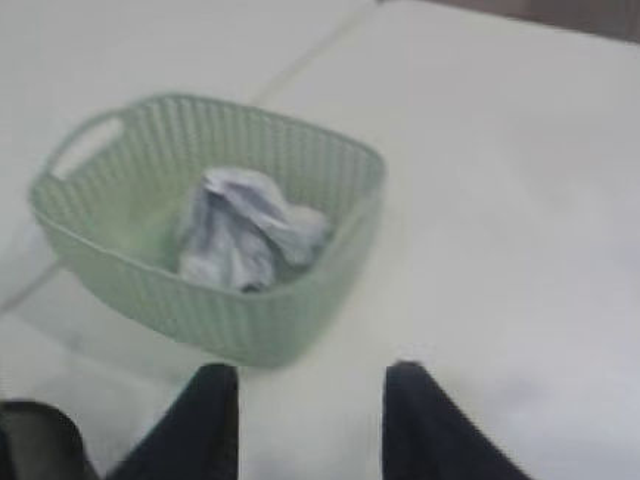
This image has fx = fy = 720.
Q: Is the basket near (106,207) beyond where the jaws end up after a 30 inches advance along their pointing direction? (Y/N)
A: N.
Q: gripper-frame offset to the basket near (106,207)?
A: Left by 5.6 inches, down by 4.2 inches, forward by 15.6 inches.
